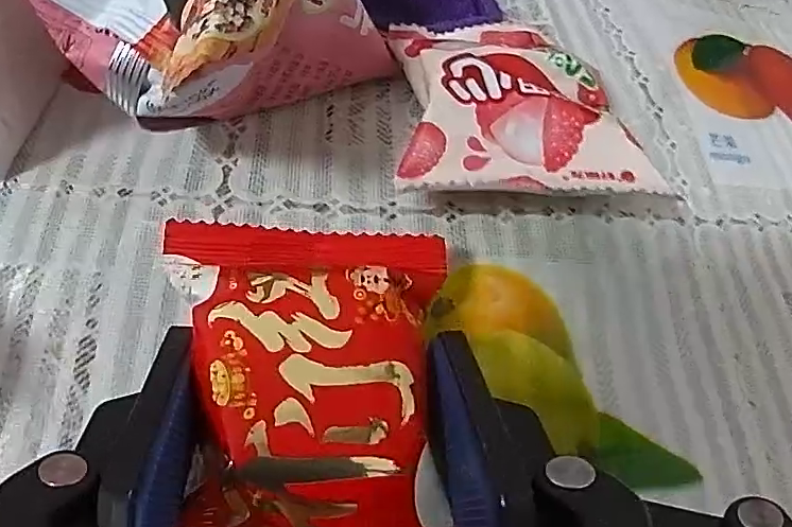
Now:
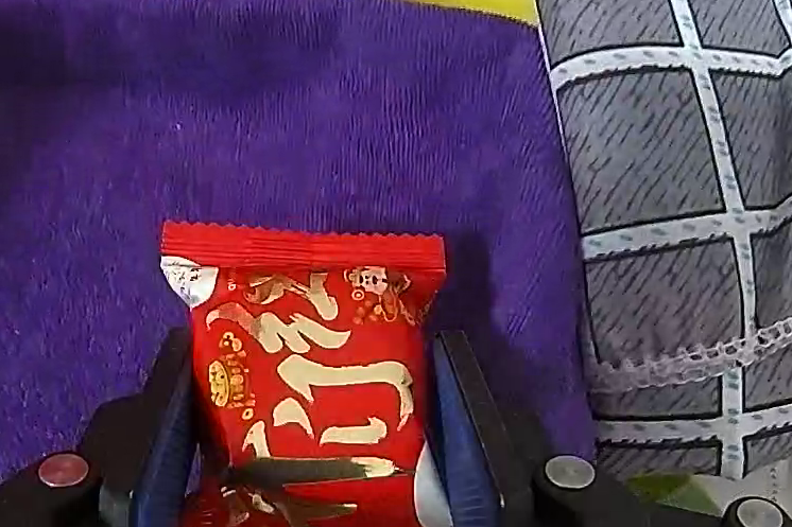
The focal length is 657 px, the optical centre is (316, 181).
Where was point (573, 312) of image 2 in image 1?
out of view
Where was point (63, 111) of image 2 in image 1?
out of view
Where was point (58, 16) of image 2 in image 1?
out of view
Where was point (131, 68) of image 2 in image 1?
out of view
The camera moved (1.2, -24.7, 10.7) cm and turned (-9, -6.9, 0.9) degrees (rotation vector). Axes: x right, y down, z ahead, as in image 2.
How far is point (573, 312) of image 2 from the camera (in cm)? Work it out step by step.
Match in image 1: out of view, so can't triangulate
Depth ≈ 12.2 cm
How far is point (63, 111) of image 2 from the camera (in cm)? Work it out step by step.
Match in image 1: out of view, so can't triangulate
Depth ≈ 19.0 cm
